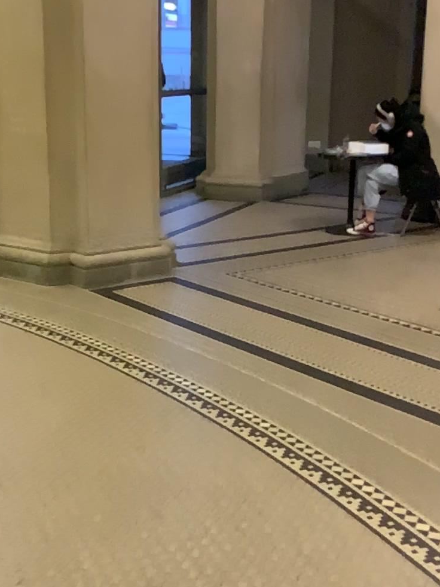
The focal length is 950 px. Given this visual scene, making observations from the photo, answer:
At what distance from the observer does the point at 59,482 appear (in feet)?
11.3

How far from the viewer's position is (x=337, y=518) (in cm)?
323

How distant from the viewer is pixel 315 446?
12.5 feet

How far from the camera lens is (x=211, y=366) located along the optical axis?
4.75m

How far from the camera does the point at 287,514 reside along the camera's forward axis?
10.7 ft

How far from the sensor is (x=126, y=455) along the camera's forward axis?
3.71 meters
